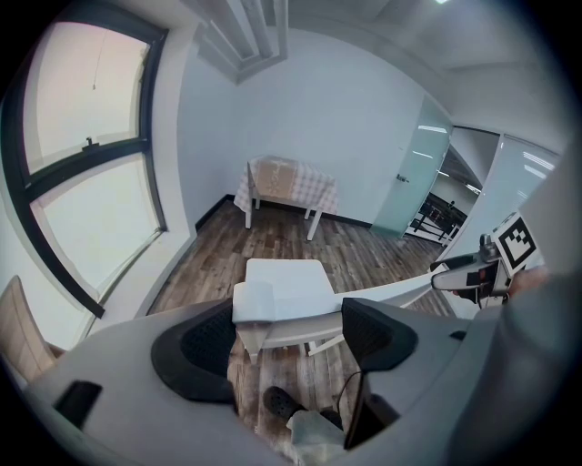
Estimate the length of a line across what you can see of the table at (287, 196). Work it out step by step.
Real size ≈ 92.2 cm
Edge pixels: (238, 187), (336, 206)
Apparent size = sqrt((336 - 238)^2 + (206 - 187)^2) = 100 px
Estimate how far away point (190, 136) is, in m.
0.774
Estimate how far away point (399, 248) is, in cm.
200.1
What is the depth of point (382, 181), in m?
1.798
